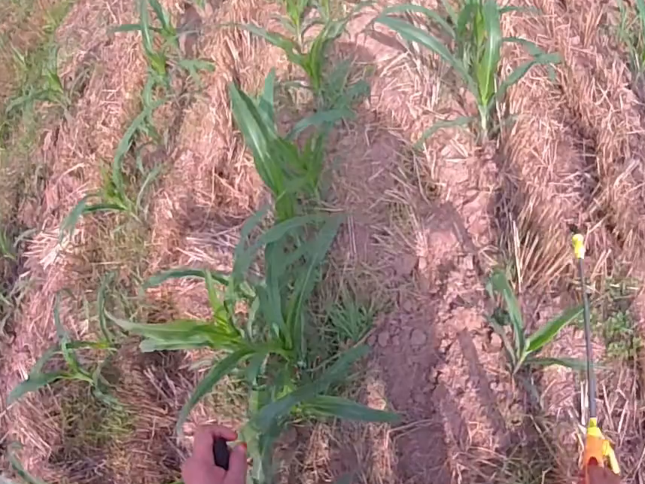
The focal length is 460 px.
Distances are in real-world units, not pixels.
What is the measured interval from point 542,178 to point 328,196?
0.734 meters

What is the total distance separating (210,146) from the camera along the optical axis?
1.809 meters

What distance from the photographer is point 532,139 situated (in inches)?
57.67

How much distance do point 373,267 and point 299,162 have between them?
397mm

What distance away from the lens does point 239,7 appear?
197.9cm

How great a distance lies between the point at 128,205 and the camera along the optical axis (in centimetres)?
162.0

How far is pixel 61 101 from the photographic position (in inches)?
80.06

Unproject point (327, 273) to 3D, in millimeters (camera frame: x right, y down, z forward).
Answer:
(14, 100, 1462)

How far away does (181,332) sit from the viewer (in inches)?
41.26

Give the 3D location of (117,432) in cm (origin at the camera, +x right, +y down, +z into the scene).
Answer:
(-71.3, 61.0, 135.1)

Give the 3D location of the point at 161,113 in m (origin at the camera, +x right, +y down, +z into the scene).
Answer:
(-0.733, -0.575, 1.937)

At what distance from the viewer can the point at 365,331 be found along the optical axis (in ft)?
4.367

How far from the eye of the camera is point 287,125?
1720 millimetres

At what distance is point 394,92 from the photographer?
65.02 inches
